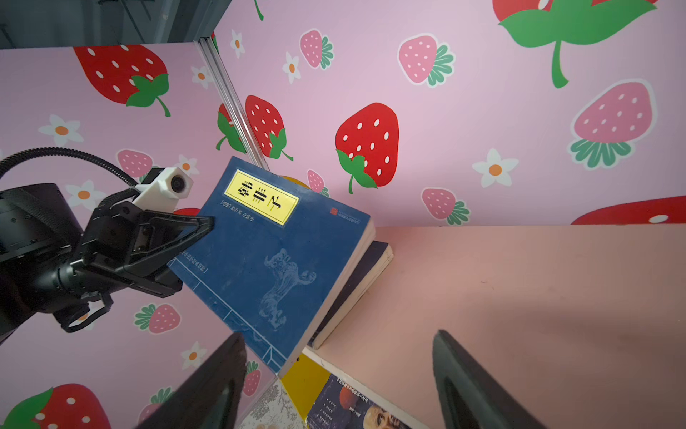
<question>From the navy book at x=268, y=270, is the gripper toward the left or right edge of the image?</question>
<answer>Right.</answer>
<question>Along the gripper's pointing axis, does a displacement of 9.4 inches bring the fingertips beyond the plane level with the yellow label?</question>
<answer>Yes.</answer>
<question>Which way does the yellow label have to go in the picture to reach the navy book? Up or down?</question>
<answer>Down.</answer>
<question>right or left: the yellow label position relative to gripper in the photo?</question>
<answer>Left.</answer>
